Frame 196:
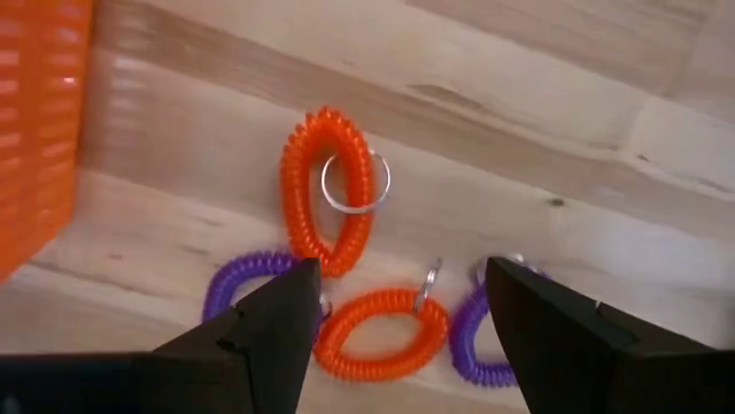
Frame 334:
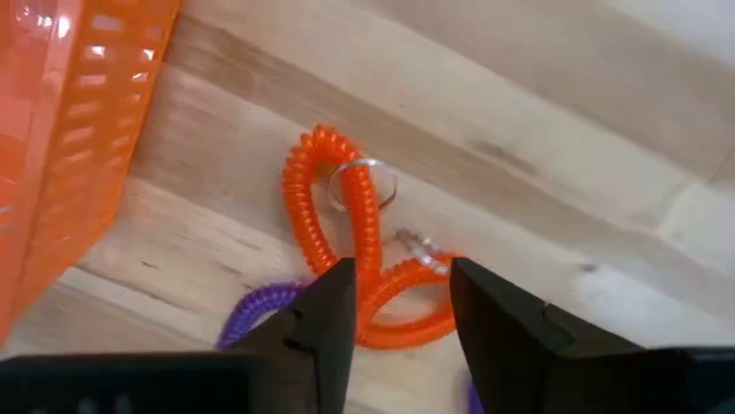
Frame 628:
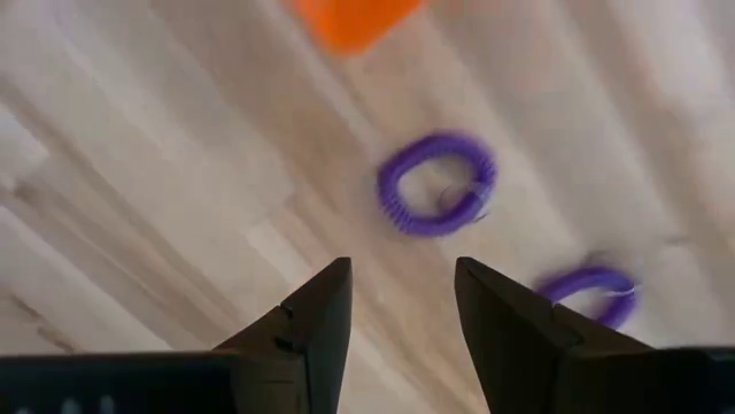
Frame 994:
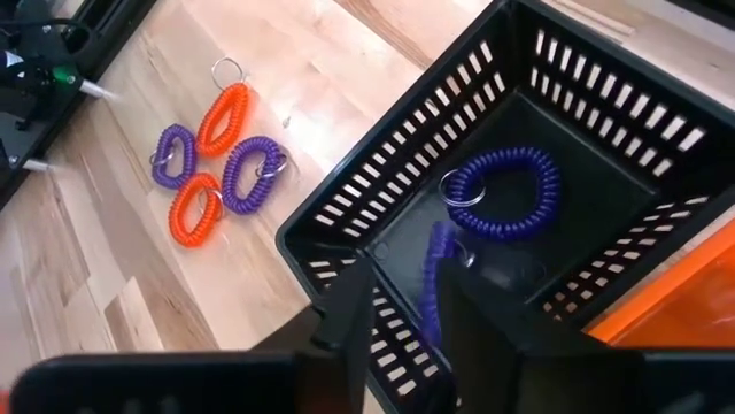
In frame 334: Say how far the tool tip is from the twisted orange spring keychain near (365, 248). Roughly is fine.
Estimated at 31 mm.
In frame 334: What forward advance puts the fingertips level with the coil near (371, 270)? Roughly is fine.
I'd say 27 mm.
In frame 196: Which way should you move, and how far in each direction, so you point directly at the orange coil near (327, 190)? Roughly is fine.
Shift it 28 mm left and 13 mm up.
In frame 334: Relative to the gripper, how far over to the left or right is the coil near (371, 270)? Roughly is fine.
For the coil near (371, 270): 12 mm left.
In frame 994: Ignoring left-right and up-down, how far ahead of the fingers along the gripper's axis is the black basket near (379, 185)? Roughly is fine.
Looks like 87 mm.
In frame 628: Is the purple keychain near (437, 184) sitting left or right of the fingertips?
I'd say right.
